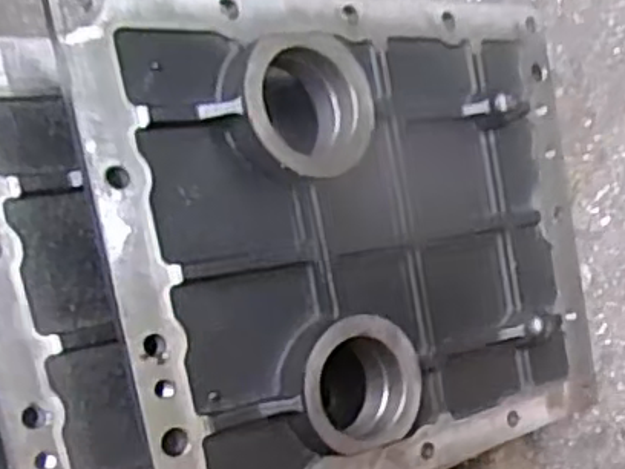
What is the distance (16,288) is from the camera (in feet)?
1.052

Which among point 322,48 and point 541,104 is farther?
point 541,104

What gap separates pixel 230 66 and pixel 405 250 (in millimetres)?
107

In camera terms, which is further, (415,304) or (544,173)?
(544,173)

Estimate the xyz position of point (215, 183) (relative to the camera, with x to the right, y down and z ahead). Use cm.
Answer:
(-3.5, -1.8, 34.3)

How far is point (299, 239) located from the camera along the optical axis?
357mm

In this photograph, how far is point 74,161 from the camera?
330 millimetres

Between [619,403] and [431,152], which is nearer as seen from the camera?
[431,152]

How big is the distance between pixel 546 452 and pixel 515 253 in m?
0.122

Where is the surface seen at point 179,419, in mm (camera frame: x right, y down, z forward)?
(-48, 68, 321)

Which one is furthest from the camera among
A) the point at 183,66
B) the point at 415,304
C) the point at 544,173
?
the point at 544,173

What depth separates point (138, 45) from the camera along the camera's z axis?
333 millimetres

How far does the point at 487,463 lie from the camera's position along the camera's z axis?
46.7 cm

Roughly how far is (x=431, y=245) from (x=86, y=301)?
0.153 meters

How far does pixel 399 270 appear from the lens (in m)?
0.386

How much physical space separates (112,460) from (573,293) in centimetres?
25.0

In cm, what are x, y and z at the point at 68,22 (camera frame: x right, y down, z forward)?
(-8.1, -7.1, 32.7)

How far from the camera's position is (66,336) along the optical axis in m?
0.328

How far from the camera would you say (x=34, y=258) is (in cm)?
32.6

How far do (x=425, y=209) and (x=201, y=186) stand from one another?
11.0 centimetres

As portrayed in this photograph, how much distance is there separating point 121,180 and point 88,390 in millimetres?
78

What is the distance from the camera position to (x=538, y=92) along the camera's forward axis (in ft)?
1.476

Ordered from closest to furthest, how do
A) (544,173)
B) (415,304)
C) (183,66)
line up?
(183,66), (415,304), (544,173)
